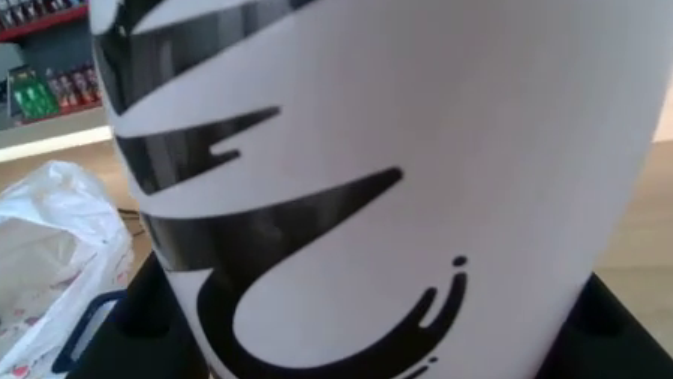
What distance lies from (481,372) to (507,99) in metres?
0.041

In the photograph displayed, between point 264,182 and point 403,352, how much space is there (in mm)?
31

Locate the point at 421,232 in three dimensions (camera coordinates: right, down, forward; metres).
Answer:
(0.010, 0.005, 0.059)

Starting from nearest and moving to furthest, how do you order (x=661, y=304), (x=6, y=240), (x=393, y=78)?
(x=393, y=78) < (x=661, y=304) < (x=6, y=240)

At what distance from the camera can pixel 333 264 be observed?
0.061 metres

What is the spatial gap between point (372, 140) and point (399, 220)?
11 mm

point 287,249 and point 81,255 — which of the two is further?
point 81,255

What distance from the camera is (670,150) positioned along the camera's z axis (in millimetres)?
538

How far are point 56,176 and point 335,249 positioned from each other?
0.622m

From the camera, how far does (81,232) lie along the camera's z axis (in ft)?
1.744

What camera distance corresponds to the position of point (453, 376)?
0.071m

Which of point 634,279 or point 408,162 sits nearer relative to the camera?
point 408,162

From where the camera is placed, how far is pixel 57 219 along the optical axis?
1.753 feet

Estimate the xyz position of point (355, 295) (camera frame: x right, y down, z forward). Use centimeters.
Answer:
(0.2, 1.4, 6.3)

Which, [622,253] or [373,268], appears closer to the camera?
[373,268]

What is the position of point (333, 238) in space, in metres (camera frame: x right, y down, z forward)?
(-0.001, 0.006, 0.059)

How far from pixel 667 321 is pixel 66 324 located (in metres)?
0.529

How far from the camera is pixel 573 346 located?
8.0cm

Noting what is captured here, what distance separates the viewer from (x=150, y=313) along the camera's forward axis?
3.33 inches

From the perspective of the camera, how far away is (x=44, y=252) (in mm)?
683

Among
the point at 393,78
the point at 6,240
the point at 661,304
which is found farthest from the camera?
the point at 6,240

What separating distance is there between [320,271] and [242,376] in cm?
2.6

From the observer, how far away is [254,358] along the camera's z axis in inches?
2.80
